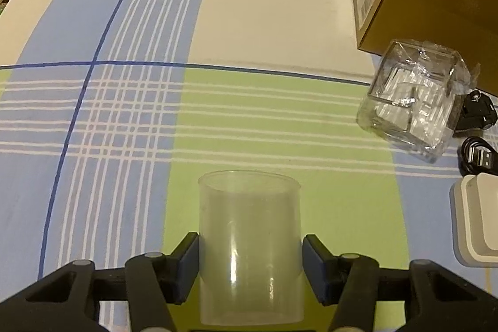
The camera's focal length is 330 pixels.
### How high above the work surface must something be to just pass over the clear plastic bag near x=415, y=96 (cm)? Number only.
4.7

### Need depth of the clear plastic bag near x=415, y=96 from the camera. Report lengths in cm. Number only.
20.8

